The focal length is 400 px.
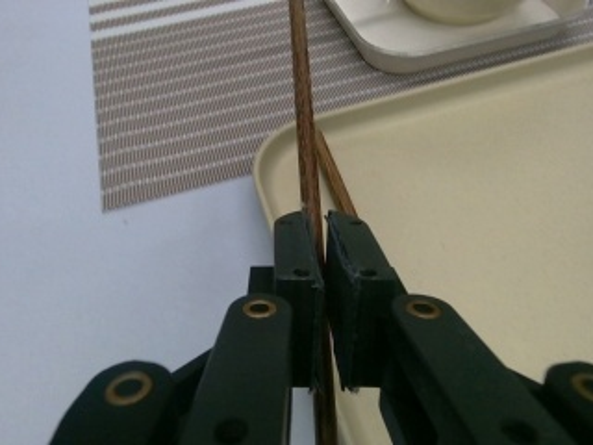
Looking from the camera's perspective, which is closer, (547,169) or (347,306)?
(347,306)

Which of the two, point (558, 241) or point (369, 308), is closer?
point (369, 308)

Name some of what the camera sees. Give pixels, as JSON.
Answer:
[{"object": "thin dark brown wooden chopstick", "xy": [302, 139]}]

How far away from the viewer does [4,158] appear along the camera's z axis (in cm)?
21.6

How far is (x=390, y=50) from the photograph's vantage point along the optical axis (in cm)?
23.3

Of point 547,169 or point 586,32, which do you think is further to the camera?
point 586,32

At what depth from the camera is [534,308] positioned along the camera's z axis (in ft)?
0.543

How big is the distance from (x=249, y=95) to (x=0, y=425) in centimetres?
19.7

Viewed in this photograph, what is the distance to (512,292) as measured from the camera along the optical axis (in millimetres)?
169

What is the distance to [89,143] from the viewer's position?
0.221 m

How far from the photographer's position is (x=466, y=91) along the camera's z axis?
227mm

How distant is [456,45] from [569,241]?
0.128m

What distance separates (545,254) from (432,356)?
0.490ft

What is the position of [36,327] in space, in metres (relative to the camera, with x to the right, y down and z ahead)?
(-0.110, 0.044, 0.163)

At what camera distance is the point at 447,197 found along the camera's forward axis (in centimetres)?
19.5

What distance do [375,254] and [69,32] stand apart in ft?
0.998

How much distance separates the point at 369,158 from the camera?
20.9cm

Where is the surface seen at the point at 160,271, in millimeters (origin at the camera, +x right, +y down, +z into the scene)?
(-61, 22, 177)
